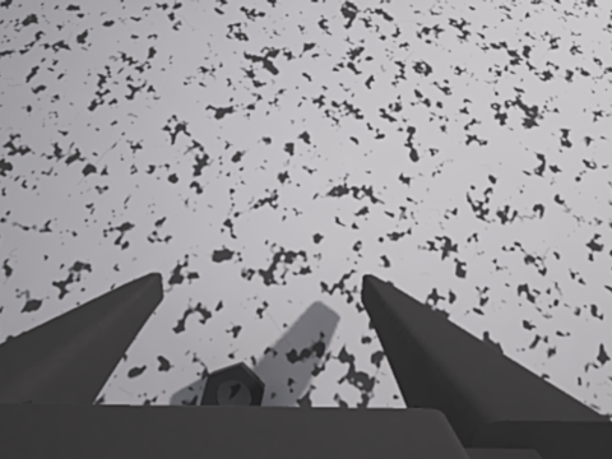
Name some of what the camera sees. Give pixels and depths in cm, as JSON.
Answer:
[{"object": "nut", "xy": [233, 374], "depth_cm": 13.5}]

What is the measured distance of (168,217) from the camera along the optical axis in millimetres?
165

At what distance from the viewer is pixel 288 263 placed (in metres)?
0.166

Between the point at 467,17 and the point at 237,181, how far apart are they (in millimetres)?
204

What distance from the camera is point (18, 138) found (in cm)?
16.7

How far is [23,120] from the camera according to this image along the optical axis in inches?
6.72

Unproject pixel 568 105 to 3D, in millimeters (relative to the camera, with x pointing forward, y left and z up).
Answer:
(217, -168, 81)

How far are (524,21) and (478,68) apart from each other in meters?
0.060

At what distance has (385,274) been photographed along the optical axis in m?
0.170

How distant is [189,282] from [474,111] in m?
0.202

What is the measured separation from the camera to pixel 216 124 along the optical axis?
0.184 meters

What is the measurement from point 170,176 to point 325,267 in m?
0.101

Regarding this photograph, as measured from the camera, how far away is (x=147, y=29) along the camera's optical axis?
19.9cm

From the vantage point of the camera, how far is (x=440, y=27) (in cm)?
22.6

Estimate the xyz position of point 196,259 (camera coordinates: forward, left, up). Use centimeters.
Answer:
(16.0, 5.8, -1.6)
